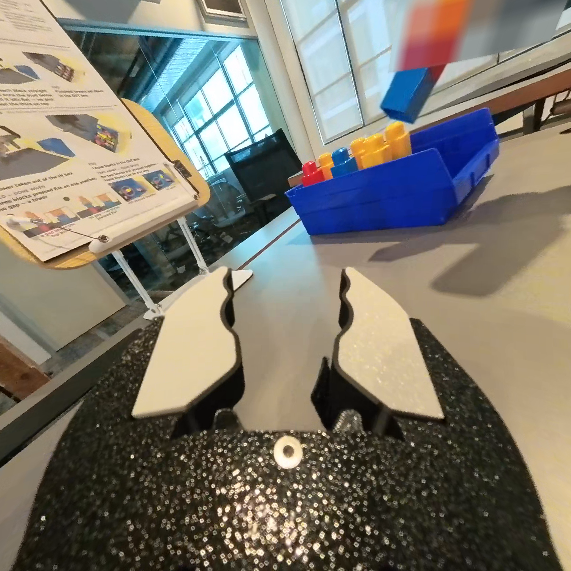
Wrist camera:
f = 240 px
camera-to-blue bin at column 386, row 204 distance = 36 centimetres
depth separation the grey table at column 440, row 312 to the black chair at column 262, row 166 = 131 centimetres
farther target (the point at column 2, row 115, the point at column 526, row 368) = the point at column 2, row 115
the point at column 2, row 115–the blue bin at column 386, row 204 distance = 54 centimetres
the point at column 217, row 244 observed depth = 394 centimetres
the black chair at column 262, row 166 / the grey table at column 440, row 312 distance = 155 centimetres
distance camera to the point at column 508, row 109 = 51 centimetres
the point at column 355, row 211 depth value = 41 centimetres
